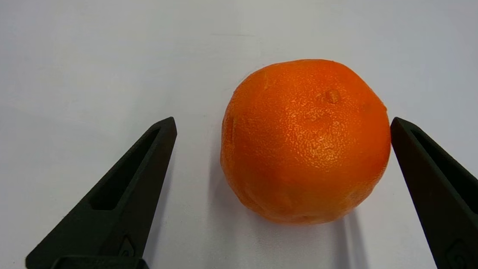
Does the orange @ (305,137) fit in 4 cm of space side to side?
no

